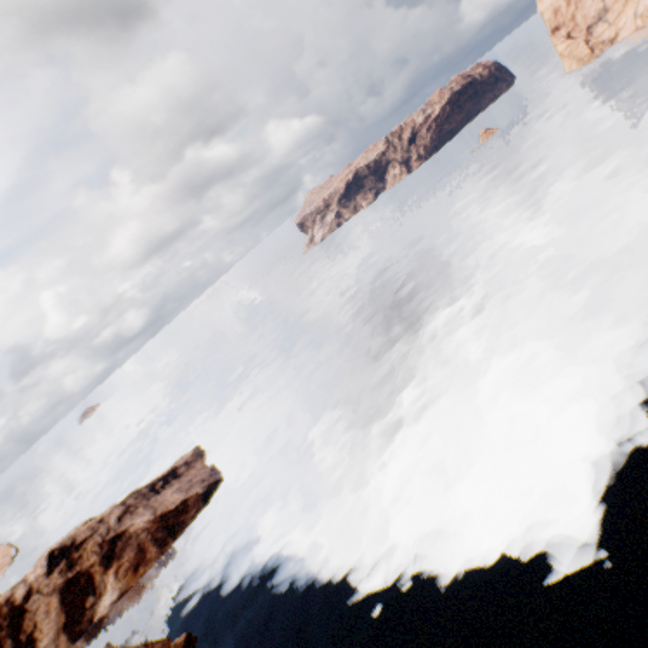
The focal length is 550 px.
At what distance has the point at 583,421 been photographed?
125 feet

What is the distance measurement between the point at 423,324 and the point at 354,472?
77.4ft

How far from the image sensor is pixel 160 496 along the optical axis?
281 feet

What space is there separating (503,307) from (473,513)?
26614 mm

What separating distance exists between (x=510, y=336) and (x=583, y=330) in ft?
29.6

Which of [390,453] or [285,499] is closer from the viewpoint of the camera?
[390,453]

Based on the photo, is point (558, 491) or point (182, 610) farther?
point (182, 610)

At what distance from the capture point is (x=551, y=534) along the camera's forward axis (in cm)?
3358

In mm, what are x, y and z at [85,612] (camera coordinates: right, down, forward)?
(-28878, 35303, 78414)

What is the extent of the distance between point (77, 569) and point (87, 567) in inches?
48.9

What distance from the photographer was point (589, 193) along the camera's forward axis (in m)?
65.6

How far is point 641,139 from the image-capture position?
66.3 metres

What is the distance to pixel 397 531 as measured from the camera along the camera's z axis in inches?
1777

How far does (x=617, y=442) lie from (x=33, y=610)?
246ft

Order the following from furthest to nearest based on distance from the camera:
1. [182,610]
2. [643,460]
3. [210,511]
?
[210,511] > [182,610] > [643,460]

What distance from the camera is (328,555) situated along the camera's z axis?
49.9m

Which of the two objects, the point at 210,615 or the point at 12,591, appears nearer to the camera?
the point at 210,615

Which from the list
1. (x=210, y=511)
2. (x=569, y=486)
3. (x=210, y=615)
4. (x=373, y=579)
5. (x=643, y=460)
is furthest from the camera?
(x=210, y=511)

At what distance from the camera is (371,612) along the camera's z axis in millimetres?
40728

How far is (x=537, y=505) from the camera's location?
1419 inches

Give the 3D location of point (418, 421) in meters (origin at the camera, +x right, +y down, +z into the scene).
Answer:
(9.60, 9.35, 55.12)

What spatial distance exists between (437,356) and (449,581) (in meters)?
29.2

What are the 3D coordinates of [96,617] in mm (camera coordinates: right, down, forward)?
(-27507, 35861, 78126)
